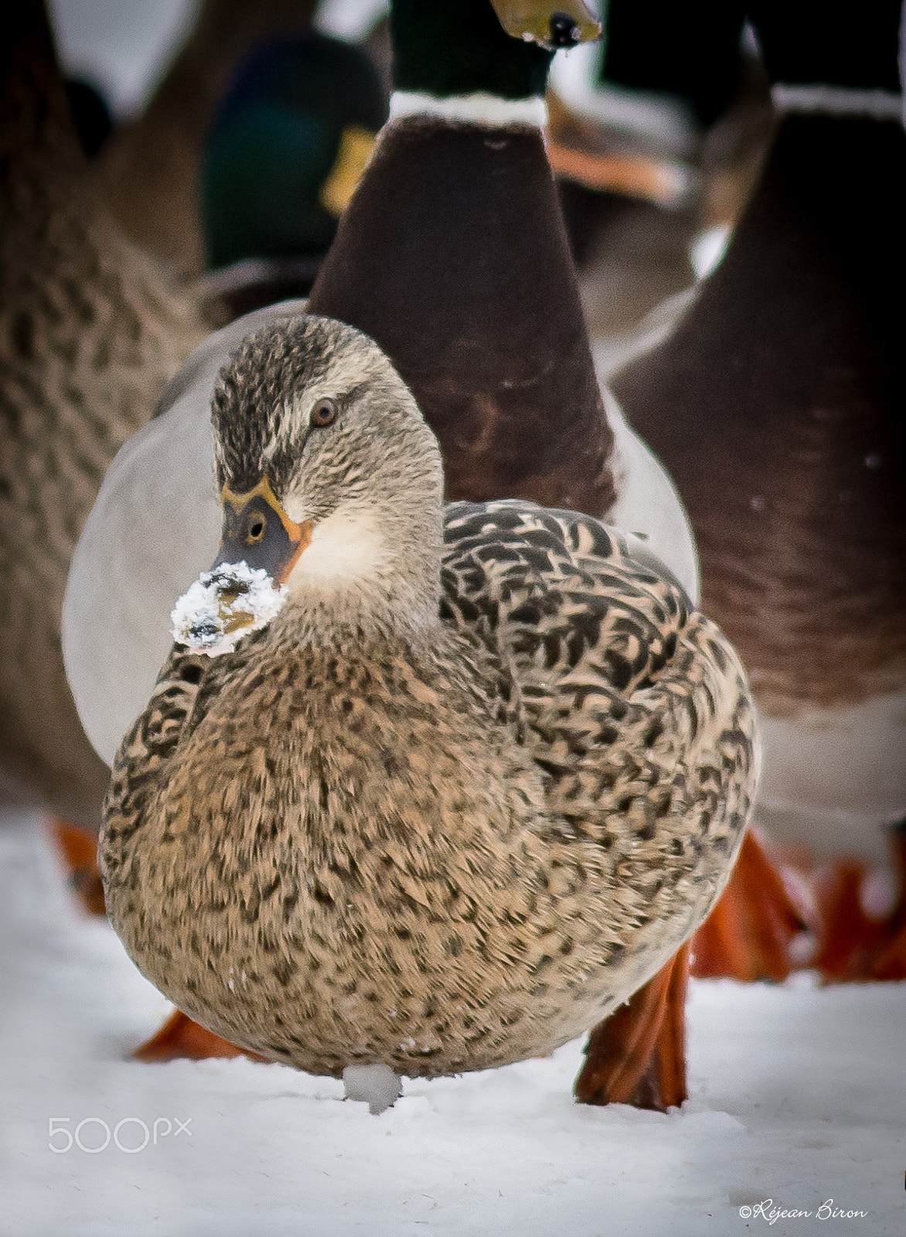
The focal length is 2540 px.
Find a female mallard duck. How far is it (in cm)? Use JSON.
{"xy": [411, 744], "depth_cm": 68.8}
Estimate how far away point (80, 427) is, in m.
1.006
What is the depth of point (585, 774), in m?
0.703
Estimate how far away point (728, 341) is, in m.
0.984
